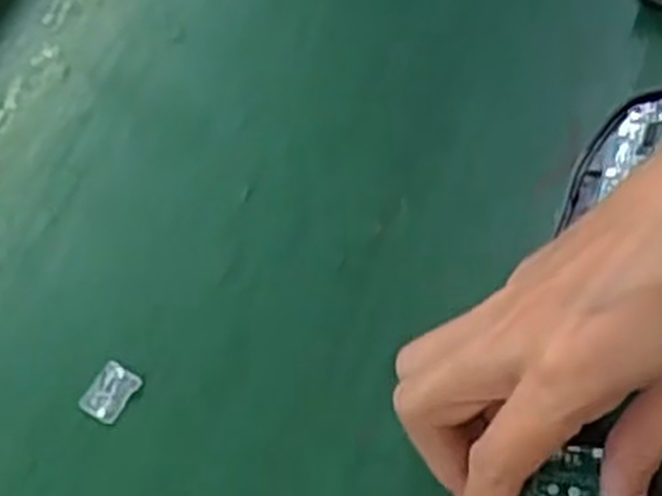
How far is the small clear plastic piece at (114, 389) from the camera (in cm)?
36.0
